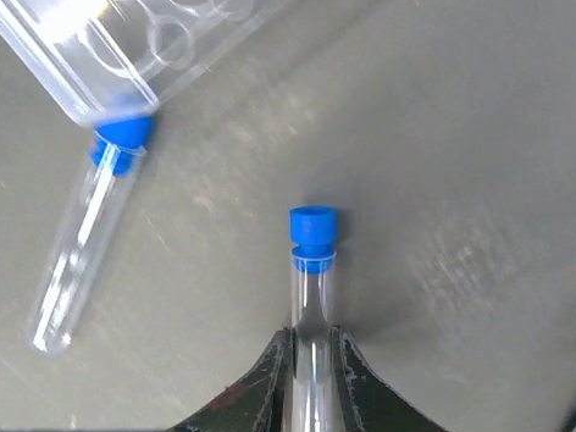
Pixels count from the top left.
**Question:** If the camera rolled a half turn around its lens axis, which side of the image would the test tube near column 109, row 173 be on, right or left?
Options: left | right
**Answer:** right

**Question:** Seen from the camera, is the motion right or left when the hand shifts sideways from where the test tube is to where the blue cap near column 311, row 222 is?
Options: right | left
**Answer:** right

